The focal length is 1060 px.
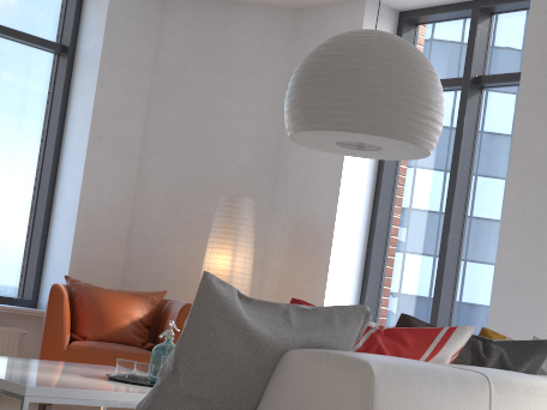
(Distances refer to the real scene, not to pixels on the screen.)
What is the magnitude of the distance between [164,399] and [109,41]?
5.47 m

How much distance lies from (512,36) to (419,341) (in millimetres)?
4610

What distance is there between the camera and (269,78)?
7709 mm

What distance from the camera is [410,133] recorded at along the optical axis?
3.82 meters

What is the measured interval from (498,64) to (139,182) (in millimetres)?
2605

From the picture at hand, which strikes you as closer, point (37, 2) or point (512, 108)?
point (512, 108)

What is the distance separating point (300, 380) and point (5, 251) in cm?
554

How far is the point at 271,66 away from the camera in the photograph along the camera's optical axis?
772cm

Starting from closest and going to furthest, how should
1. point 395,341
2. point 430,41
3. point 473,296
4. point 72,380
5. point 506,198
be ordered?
point 395,341 → point 72,380 → point 506,198 → point 473,296 → point 430,41

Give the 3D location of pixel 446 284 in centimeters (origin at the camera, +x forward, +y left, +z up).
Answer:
(685, -111, -51)

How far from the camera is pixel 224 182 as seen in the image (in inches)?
301

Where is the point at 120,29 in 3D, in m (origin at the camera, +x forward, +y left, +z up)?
(7.54, 1.08, 1.24)

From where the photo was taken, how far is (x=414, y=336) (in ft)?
8.87

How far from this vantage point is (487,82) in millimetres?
6929

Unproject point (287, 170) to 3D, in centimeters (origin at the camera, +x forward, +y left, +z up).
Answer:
(755, -9, 24)

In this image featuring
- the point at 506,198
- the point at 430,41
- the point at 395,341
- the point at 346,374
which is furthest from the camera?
the point at 430,41

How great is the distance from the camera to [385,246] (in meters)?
7.38

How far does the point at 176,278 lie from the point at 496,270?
2.43 meters

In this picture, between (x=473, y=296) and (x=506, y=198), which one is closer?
(x=506, y=198)

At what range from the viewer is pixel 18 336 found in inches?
278

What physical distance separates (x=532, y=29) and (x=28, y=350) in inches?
153

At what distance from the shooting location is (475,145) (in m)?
6.99

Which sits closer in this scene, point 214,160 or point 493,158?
point 493,158
